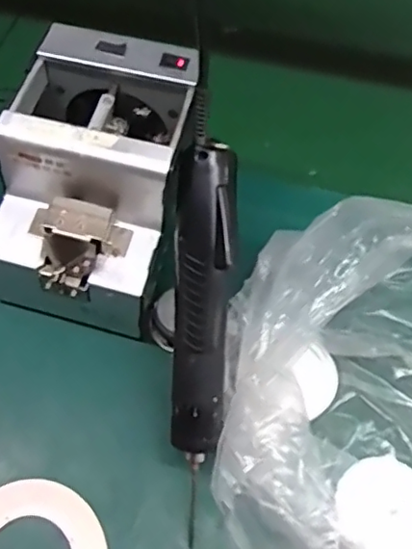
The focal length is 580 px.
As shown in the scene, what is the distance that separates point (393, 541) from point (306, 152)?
344 mm

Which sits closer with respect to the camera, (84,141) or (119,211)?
(84,141)

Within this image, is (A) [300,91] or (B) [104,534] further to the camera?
(A) [300,91]

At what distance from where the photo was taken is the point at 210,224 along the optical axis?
375 millimetres

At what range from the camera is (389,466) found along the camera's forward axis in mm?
434

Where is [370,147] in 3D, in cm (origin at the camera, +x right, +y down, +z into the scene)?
(16.2, -13.0, 60.1)

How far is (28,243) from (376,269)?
23.5 cm

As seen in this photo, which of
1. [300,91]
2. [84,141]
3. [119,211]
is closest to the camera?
[84,141]

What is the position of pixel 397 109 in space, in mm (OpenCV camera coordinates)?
(197, -176, 625)

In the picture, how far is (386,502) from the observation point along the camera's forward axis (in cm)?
41.7

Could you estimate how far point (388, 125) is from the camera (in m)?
0.614

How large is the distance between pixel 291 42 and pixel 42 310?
1.636 ft

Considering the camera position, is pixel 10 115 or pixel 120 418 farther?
pixel 120 418

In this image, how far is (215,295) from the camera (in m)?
0.380

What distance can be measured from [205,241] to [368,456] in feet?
0.644

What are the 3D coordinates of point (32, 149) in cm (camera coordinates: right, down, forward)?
(-11.7, -8.4, 37.0)

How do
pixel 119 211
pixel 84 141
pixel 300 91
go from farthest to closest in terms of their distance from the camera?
1. pixel 300 91
2. pixel 119 211
3. pixel 84 141

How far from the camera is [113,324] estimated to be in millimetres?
442

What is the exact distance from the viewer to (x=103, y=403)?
17.22 inches

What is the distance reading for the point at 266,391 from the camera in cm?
36.7

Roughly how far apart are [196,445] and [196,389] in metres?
0.037

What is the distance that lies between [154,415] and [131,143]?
20.0 centimetres

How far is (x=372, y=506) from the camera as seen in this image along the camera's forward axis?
1.361 feet
